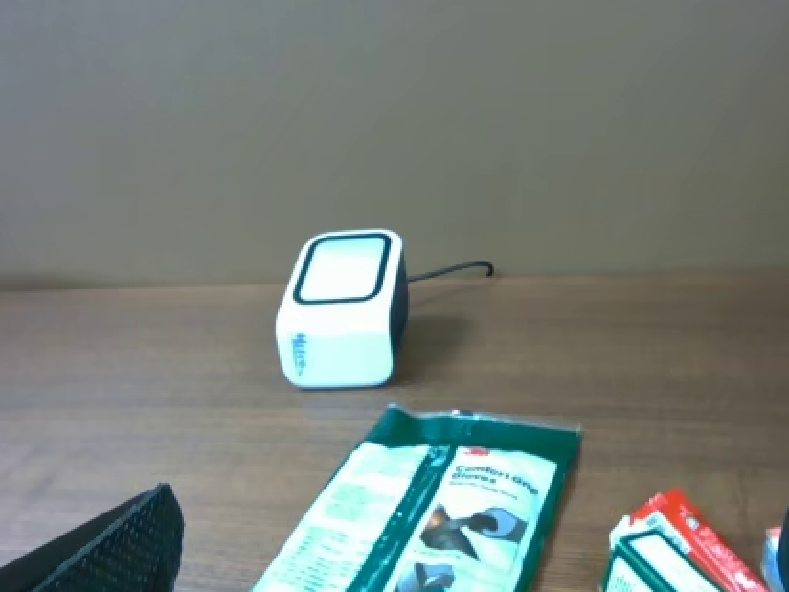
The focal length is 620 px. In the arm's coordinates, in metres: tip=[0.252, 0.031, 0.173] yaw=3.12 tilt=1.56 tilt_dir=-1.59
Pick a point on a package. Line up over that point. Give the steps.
Package: at (403, 564)
Where the gripper would land: below the picture
Offset right in the picture: about -0.054 m
Offset up in the picture: about 0.145 m
Picture right, in the arm's axes = (cos(yaw), sin(yaw)) = (cos(3.12), sin(3.12)) = (-1.000, 0.022)
Picture up, in the arm's axes = (-sin(yaw), cos(yaw)) = (-0.022, -1.000)
Move = offset right * picture right + offset up * picture up = -0.054 * (-1.000, 0.022) + 0.145 * (-0.022, -1.000) = (0.051, -0.146) m
New position = tip + move = (0.252, 0.031) + (0.051, -0.146) = (0.303, -0.115) m
Distance to move = sqrt(0.051^2 + (-0.146)^2) = 0.155 m
Lined up to begin with (within 0.02 m)? 0.155 >= 0.02, so no
